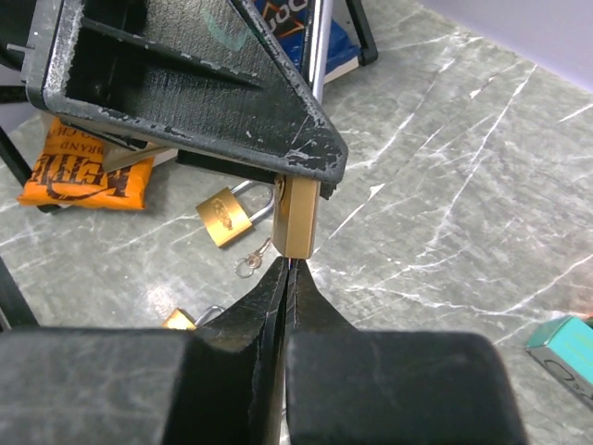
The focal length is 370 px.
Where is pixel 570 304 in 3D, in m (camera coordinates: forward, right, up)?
(0.375, 0.278, -0.087)

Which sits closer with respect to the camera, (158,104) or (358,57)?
(158,104)

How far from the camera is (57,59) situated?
0.093 metres

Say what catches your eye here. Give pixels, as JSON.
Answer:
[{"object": "ring", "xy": [244, 265]}]

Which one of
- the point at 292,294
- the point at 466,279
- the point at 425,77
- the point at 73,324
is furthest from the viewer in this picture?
the point at 425,77

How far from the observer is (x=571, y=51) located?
1.496 ft

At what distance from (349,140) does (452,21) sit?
0.254 meters

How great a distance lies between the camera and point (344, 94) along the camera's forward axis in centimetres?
51.7

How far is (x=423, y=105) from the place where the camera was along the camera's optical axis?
49.1 centimetres

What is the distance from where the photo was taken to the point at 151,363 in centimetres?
3.2

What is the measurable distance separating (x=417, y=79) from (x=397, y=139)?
0.104m

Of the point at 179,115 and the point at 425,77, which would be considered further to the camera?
the point at 425,77

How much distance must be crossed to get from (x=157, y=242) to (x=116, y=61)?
399 mm

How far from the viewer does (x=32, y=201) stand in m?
0.465

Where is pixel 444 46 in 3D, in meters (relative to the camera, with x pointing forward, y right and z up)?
(0.523, 0.204, 0.251)

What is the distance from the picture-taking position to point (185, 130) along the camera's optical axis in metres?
0.107

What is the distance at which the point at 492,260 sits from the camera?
1.320 feet

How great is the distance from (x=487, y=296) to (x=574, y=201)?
0.154 m
